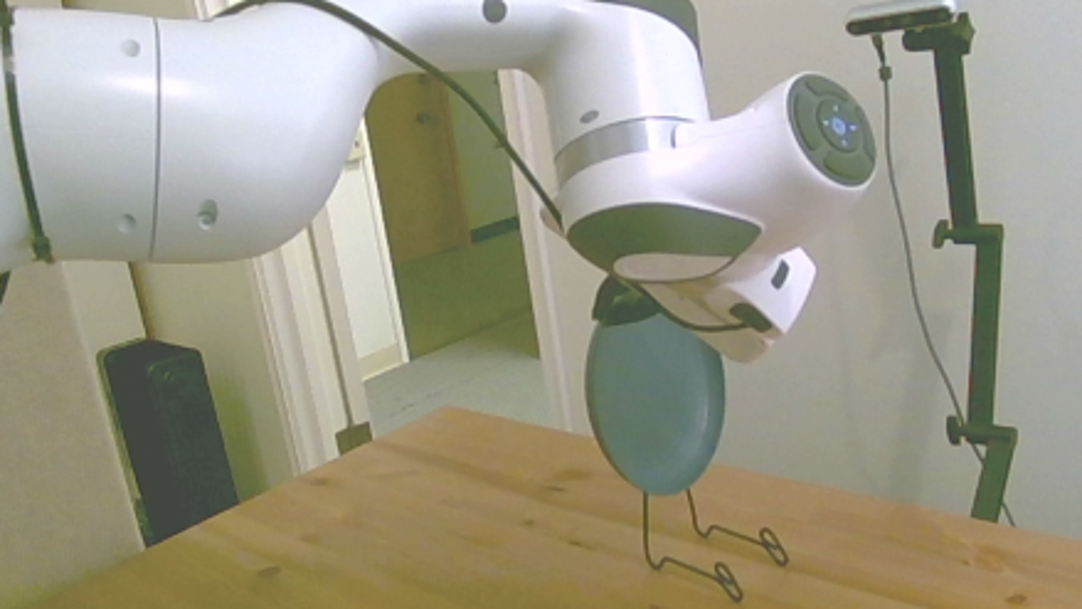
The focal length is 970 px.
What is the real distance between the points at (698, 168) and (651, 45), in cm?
7.8
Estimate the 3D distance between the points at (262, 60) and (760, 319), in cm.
37.2
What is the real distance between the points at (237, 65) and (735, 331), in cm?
41.9
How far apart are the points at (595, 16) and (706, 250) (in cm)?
14.4
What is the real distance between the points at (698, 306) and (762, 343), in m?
0.054
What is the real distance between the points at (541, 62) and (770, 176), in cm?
14.9
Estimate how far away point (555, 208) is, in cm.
70.8
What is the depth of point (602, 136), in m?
0.525
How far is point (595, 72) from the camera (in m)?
0.536
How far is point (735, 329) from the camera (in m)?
0.715
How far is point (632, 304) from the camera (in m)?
0.777
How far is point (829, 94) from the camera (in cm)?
53.3
